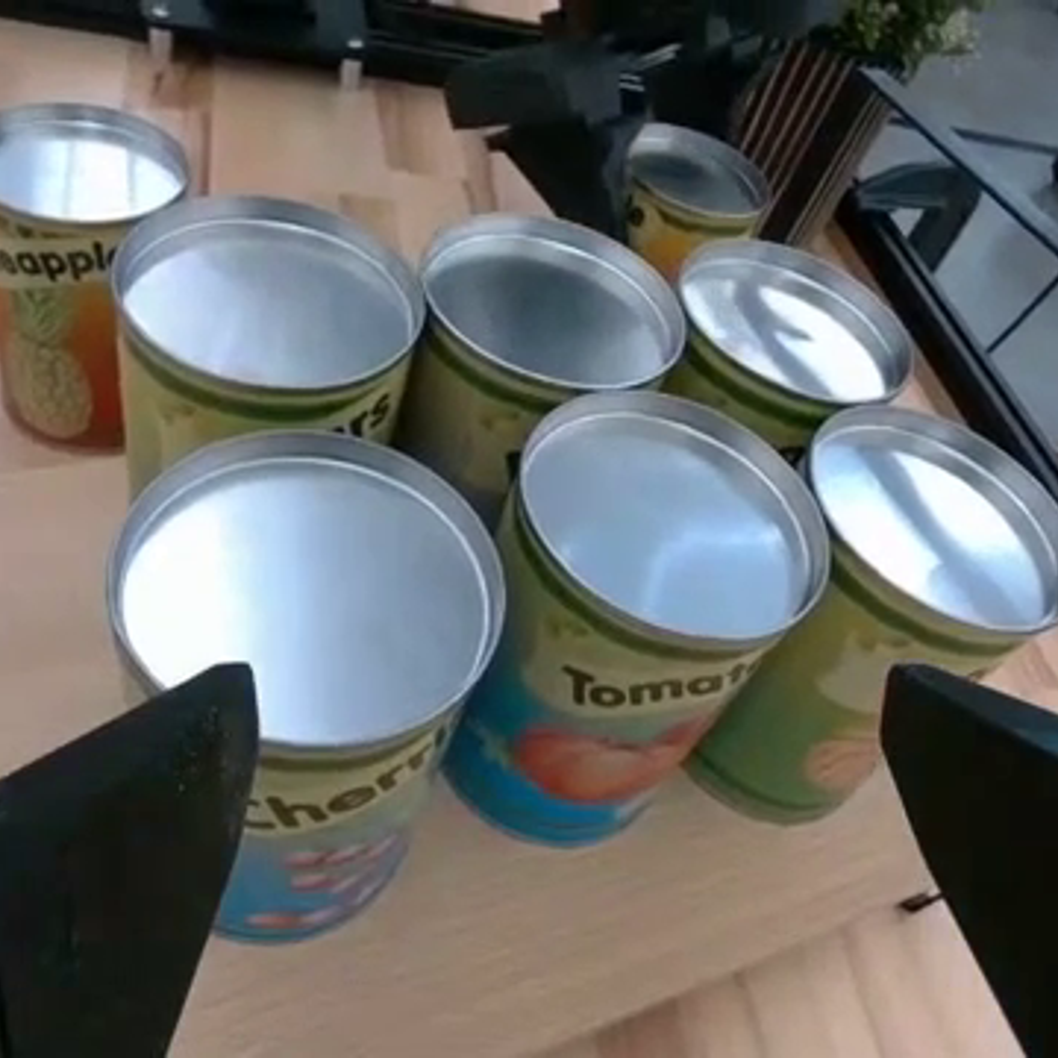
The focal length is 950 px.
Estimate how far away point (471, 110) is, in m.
0.343
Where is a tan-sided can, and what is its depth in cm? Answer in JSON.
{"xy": [74, 166], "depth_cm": 30.0}
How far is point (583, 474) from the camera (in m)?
0.203
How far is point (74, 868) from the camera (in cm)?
6.8
